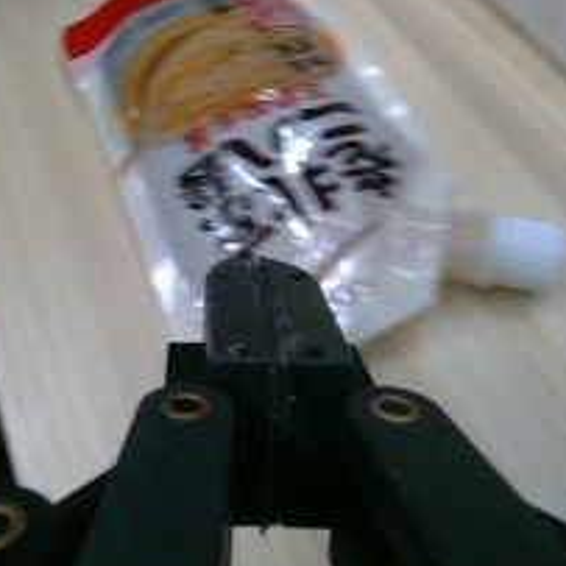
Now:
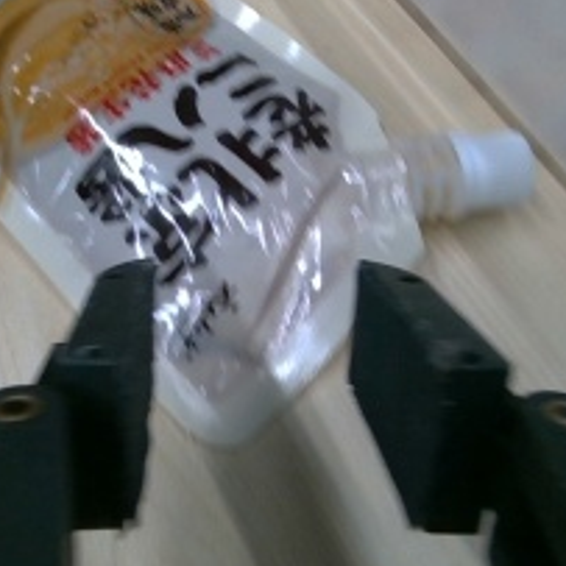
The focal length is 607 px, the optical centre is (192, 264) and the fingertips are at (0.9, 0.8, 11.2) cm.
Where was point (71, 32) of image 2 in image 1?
[216, 55]
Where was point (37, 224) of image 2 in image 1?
[142, 197]
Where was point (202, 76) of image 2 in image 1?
[306, 113]
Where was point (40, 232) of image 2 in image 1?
[142, 204]
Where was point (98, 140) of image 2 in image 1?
[206, 144]
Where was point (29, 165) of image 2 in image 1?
[151, 151]
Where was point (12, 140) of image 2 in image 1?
[146, 129]
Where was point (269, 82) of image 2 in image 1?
[358, 131]
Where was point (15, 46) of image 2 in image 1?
[171, 57]
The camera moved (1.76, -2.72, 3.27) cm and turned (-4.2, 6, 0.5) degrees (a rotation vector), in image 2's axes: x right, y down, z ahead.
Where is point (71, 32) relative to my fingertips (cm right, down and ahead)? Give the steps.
Match in image 1: (216, 55)
Lens distortion: small
Without the rotation = (216, 55) rotated by (4.2, -6, -0.5) degrees = (150, 4)
Shift in x = 150 − 71 = 79 px
Pixels from centre = 150 − 192 = -42 px
Depth = (focal length × move right − pixels from centre × move ahead) ÷ shift = (607 × 1.76 − (-42) × 3.27) ÷ 79 = (1068.32 − (-137.34)) ÷ 79 = 1205.66 ÷ 79 = 15.3 cm
Right of the camera = (x − centre x) × depth ÷ focal length = (71 − 192) × 15.3 ÷ 607 = -3.0 cm
Down from the camera = (y − centre y) × depth ÷ focal length = (32 − 264) × 15.3 ÷ 607 = -5.8 cm
From the fingertips = (right, down, depth) − fingertips = (-3.0, -5.8, 15.3) − (0.9, 0.8, 11.2) = (-3.9, -6.6, 4.1) cm
Between the fingers? no
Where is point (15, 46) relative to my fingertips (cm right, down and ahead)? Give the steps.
Match in image 1: (171, 57)
Lens distortion: small
Without the rotation = (171, 57) rotated by (4.2, -6, -0.5) degrees = (103, 4)
Shift in x = 103 − 15 = 88 px
Pixels from centre = 103 − 192 = -89 px
Depth = (focal length × move right − pixels from centre × move ahead) ÷ shift = (607 × 1.76 − (-89) × 3.27) ÷ 88 = (1068.32 − (-291.03)) ÷ 88 = 1359.35 ÷ 88 = 15.4 cm
Right of the camera = (x − centre x) × depth ÷ focal length = (15 − 192) × 15.4 ÷ 607 = -4.5 cm
Down from the camera = (y − centre y) × depth ÷ focal length = (46 − 264) × 15.4 ÷ 607 = -5.5 cm
From the fingertips = (right, down, depth) − fingertips = (-4.5, -5.5, 15.4) − (0.9, 0.8, 11.2) = (-5.4, -6.3, 4.2) cm
Between the fingers? no
